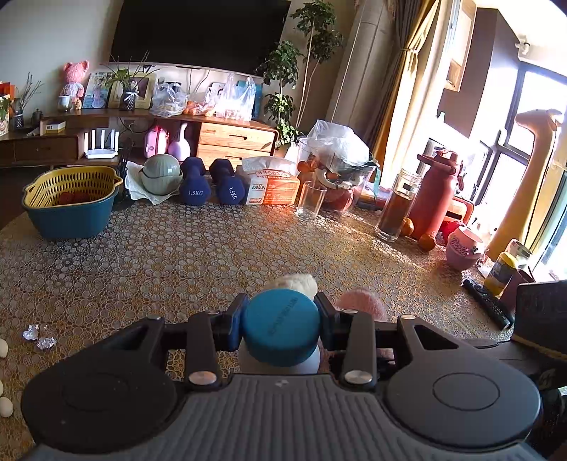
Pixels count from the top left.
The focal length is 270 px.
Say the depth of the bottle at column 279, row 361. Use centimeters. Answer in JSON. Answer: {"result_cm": 11.0}
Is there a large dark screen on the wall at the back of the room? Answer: Yes, there is.
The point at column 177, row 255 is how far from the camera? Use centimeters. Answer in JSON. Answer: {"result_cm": 37.9}
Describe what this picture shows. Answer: A black gripper with a round blue-topped object between its jaws is over a speckled brown table holding a basket, jars and other household items, with a wooden cabinet, plants and a window beyond.
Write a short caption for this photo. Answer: A black robot gripper reaches over a cluttered tabletop in a living room.
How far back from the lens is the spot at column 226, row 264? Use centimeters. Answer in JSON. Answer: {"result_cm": 39.6}
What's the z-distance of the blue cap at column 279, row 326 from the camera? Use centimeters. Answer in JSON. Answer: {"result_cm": 11.5}
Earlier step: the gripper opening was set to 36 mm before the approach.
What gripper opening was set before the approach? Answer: The gripper opening was set to 36 mm.
